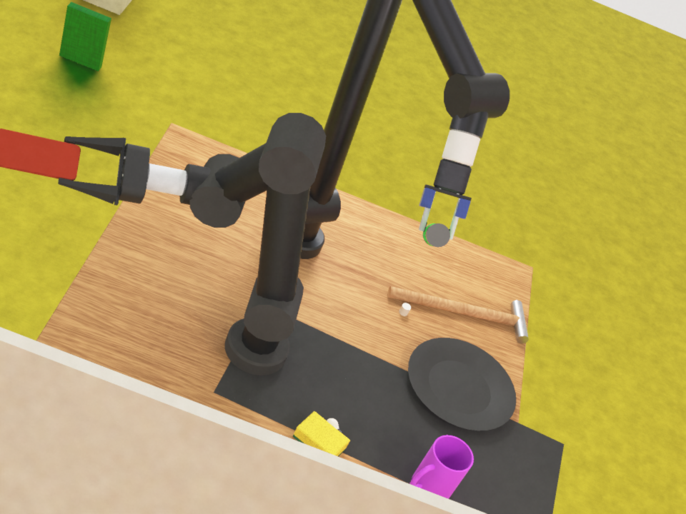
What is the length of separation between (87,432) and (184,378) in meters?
0.53

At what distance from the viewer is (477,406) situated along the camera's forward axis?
2127mm

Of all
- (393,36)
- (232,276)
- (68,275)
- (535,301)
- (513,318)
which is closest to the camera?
(232,276)

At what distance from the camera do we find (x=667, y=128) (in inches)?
208.48

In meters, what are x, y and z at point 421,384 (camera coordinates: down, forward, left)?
(0.260, 2.109, -0.160)

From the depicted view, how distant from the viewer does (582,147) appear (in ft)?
16.04

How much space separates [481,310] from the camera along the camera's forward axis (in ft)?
7.58

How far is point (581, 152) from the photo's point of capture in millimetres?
4853

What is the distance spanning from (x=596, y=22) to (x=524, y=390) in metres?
3.05

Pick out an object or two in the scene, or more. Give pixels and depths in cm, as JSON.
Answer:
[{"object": "hammer", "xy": [468, 310], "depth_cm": 230.4}, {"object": "mug", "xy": [439, 474], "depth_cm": 186.1}]

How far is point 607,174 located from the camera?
478.7 cm

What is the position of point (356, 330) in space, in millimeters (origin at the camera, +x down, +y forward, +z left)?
(154, 2178, -29)

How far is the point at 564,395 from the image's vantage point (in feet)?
11.97

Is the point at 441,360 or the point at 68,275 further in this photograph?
the point at 68,275

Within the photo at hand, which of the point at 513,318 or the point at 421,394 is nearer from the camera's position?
the point at 421,394

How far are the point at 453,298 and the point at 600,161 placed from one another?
2733 millimetres

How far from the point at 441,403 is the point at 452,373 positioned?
0.10 metres

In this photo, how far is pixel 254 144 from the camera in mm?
4091
